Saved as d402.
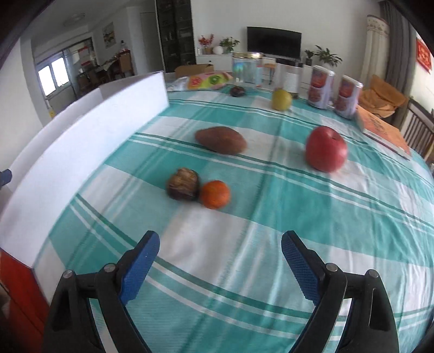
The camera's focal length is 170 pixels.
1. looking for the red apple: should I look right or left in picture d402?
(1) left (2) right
2
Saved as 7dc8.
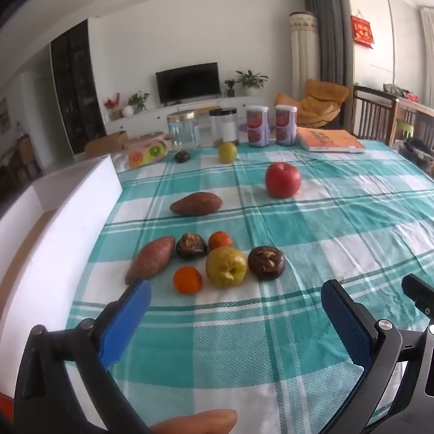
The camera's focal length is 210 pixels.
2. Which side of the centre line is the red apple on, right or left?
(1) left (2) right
2
